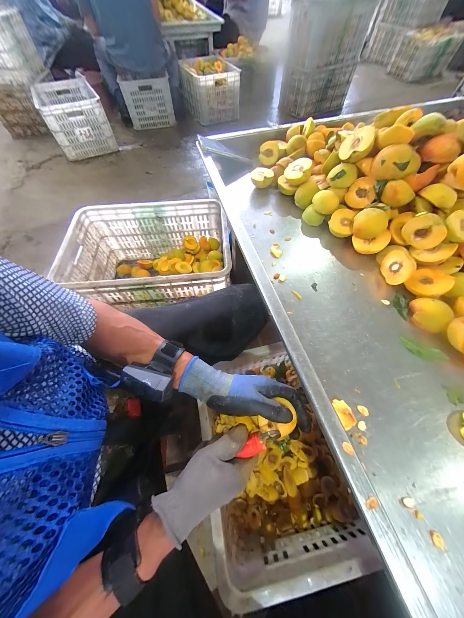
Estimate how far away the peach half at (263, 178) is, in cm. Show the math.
Opposite edges: (250, 177), (274, 177)
Real size ≈ 6.5 cm
Size in pixels = 274 − 250 = 24 px
Focal length ≈ 200 px
Distance = focal length × real size / size in pixels = 200 × 6.5 / 24 = 54.2 cm
